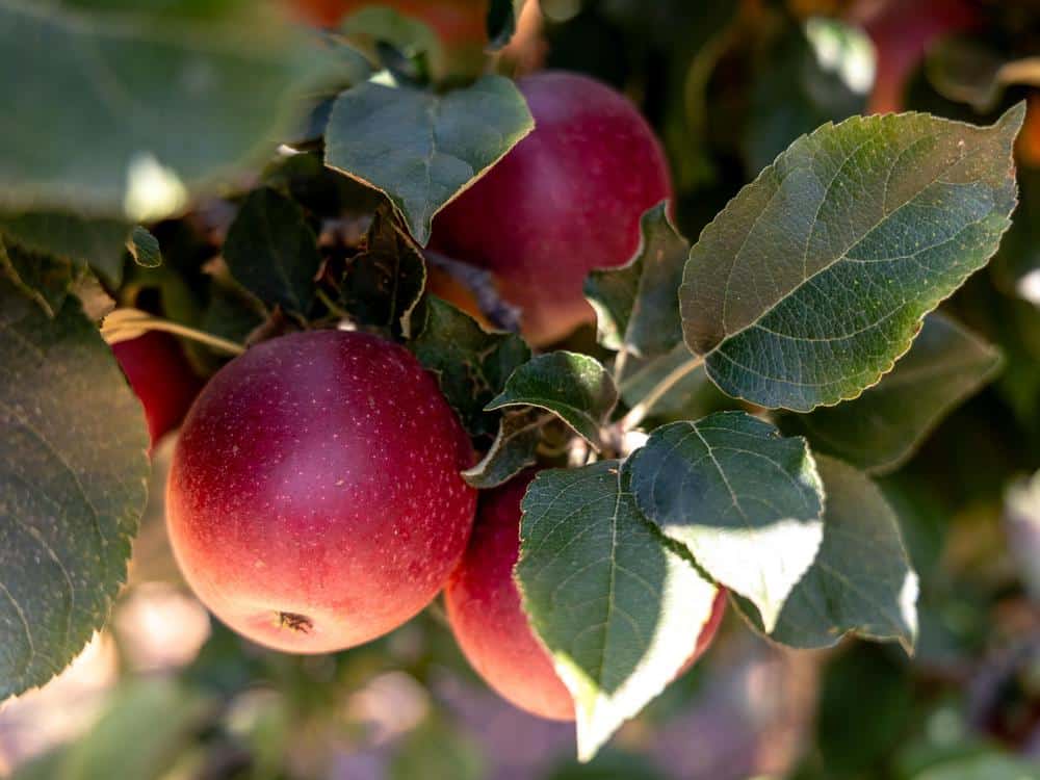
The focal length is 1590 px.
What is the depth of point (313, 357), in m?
0.371
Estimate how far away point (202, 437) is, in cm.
36.5
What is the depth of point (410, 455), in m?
0.363
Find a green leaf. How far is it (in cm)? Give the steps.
Pixel: (845, 254)
Edge pixels: (707, 366), (1022, 110)
Size in pixels = sqrt((1022 - 707)^2 + (366 - 110)^2) = 406 px
Actual size: about 9.0 cm
Depth = focal length * actual size / size in pixels = 1590 * 9.0 / 406 = 35.2 cm
